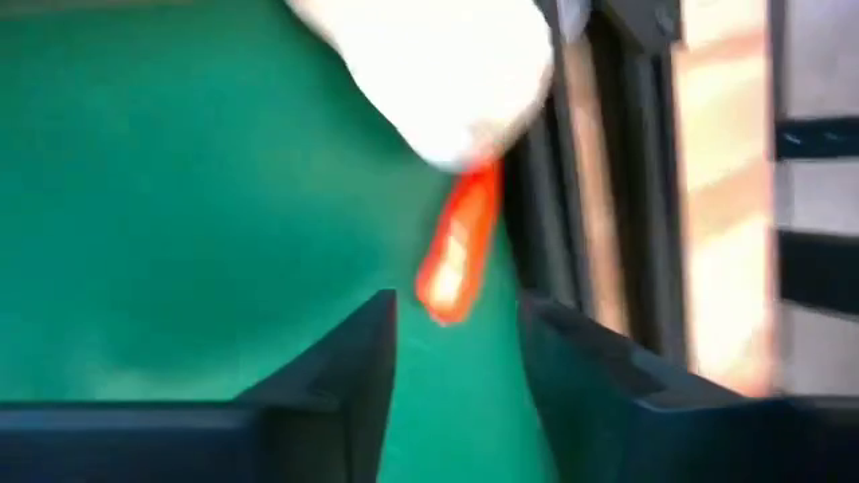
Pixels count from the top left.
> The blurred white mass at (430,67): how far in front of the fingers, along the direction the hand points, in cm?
3.0cm.
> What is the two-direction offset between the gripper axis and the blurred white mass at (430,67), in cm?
Left by 1.0cm, then up by 5.8cm.
